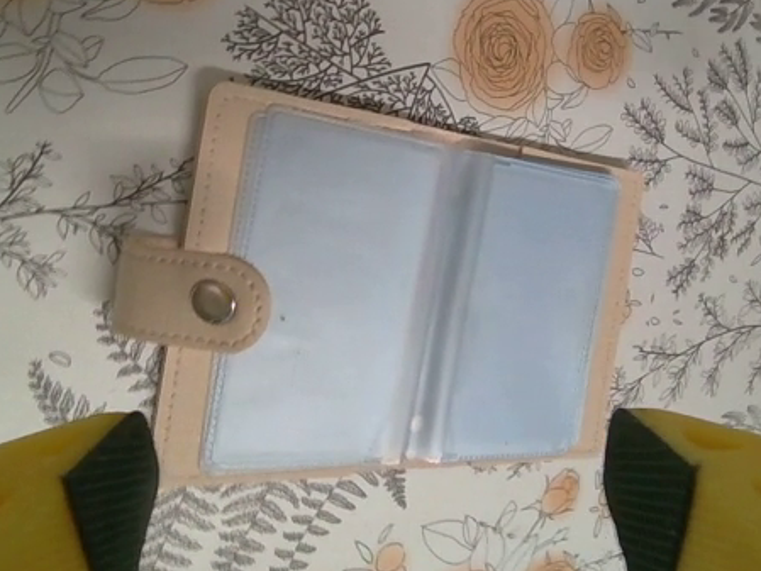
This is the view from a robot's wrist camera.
Prompt: Of the two objects the metal snap and the card holder seen at (426, 275), which is shorter lengthwise in real life?
Response: metal snap

Prompt: one word, left or right: which side of the tan cover seen at (234, 104) is the card holder seen at (426, 275) on in the picture?
Response: right

Prompt: Measured against the card holder seen at (426, 275), does the metal snap sit left or right in the frame?
Response: left

Prompt: The card holder seen at (426, 275) doesn't move. Which direction in the frame, up or down, does the tan cover seen at (234, 104) have to travel to reach it?
Response: down

